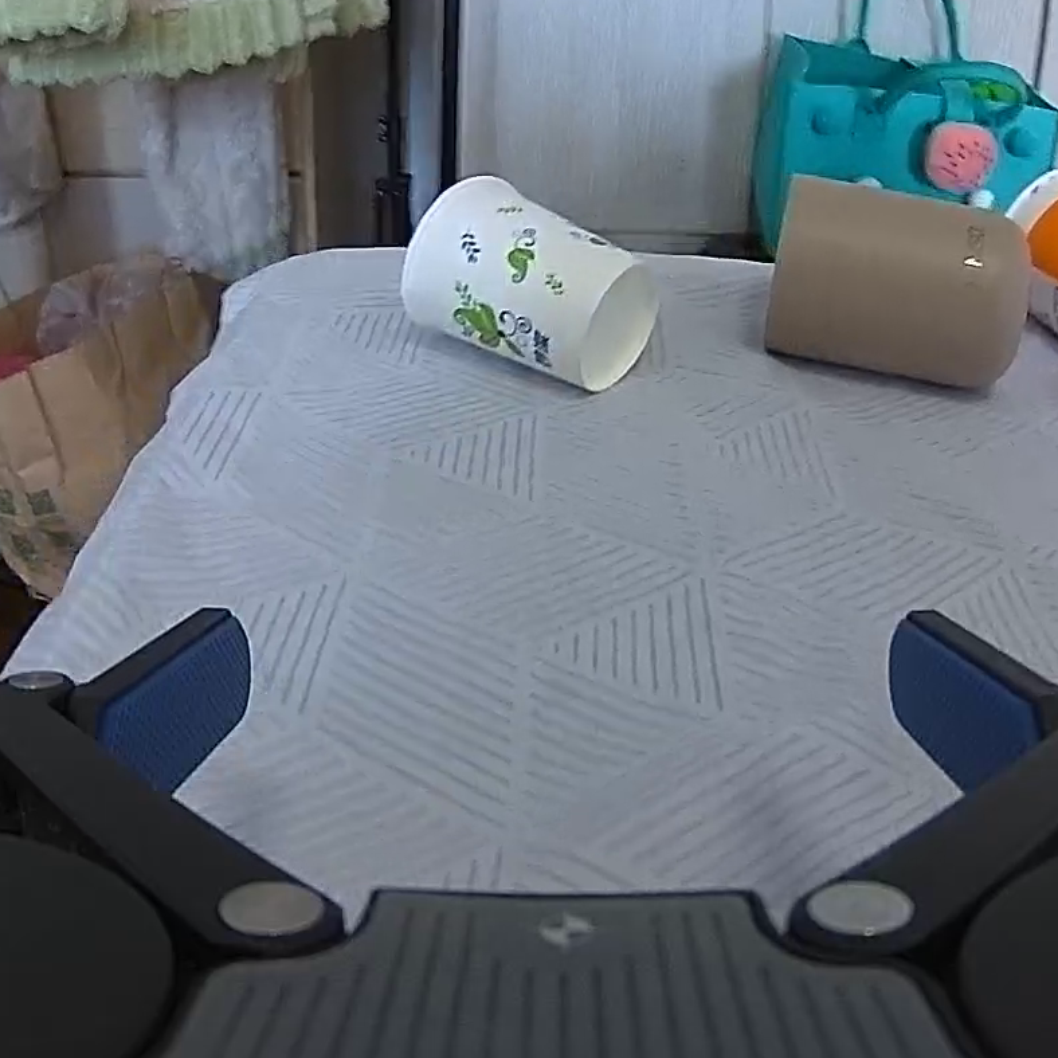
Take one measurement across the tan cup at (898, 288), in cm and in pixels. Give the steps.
True size ≈ 7.4 cm
Opposite edges: (882, 375), (917, 195)
Size in the image = √((917 - 882)² + (375 - 195)²) = 183 px
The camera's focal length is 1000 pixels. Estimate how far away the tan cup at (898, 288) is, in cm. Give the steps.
Distance = focal length · true size / size in the image = 1000 · 7.4 / 183 = 40.4 cm
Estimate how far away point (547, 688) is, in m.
0.23
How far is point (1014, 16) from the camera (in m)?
1.02
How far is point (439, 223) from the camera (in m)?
0.37
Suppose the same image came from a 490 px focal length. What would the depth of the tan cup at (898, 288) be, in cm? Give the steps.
Distance = focal length · true size / size in the image = 490 · 7.4 / 183 = 19.8 cm
